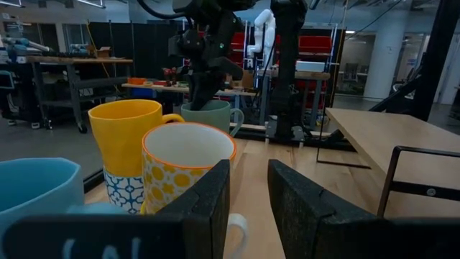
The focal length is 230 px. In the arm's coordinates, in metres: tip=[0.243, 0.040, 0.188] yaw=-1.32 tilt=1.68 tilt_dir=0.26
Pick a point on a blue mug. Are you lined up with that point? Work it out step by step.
Blue mug: at (36, 187)
Spot straight below the gripper: below the picture
Gap right in the picture ≈ -0.140 m
Gap up in the picture ≈ 0.040 m
Picture right, in the arm's axes = (cos(yaw), sin(yaw)) = (cos(-1.32), sin(-1.32)) = (0.248, -0.969)
Picture up, in the arm's axes = (-sin(yaw), cos(yaw)) = (0.969, 0.248)
Move = gap right * picture right + gap up * picture up = -0.140 * (0.248, -0.969) + 0.040 * (0.969, 0.248) = (0.004, 0.146) m
New position = tip + move = (0.243, 0.040) + (0.004, 0.146) = (0.247, 0.186) m
Distance to move = sqrt(0.004^2 + 0.146^2) = 0.146 m
Lined up (within 0.02 m)? 0.146 >= 0.02, so no
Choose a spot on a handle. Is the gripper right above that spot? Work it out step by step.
Handle: at (237, 220)
Spot straight below the gripper: below the picture
Gap right in the picture ≈ 0.003 m
Gap up in the picture ≈ 0.111 m
Picture right, in the arm's axes = (cos(yaw), sin(yaw)) = (cos(-1.32), sin(-1.32)) = (0.248, -0.969)
Picture up, in the arm's axes = (-sin(yaw), cos(yaw)) = (0.969, 0.248)
Move = gap right * picture right + gap up * picture up = 0.003 * (0.248, -0.969) + 0.111 * (0.969, 0.248) = (0.108, 0.025) m
New position = tip + move = (0.243, 0.040) + (0.108, 0.025) = (0.351, 0.065) m
Distance to move = sqrt(0.108^2 + 0.025^2) = 0.111 m
Lined up (within 0.02 m)? 0.111 >= 0.02, so no
